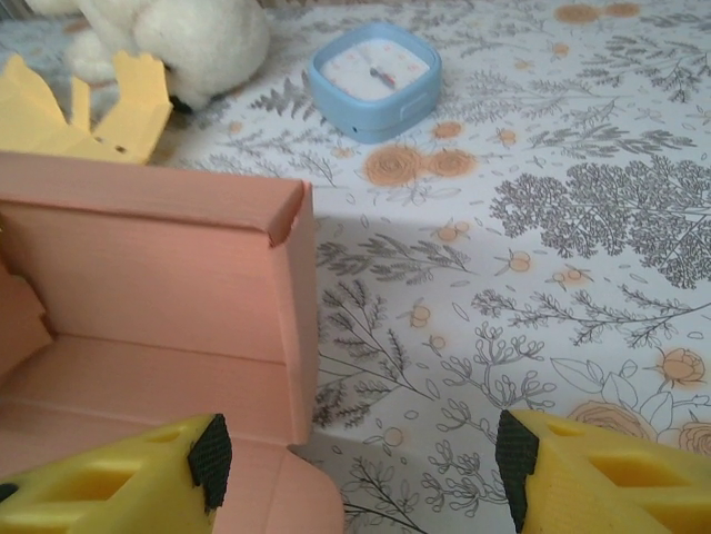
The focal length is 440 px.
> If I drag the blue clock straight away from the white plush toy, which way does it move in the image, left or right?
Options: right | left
right
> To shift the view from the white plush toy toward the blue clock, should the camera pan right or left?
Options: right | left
right
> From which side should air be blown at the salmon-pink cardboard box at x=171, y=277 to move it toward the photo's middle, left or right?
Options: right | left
left
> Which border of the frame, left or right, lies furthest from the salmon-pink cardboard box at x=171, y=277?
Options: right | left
right
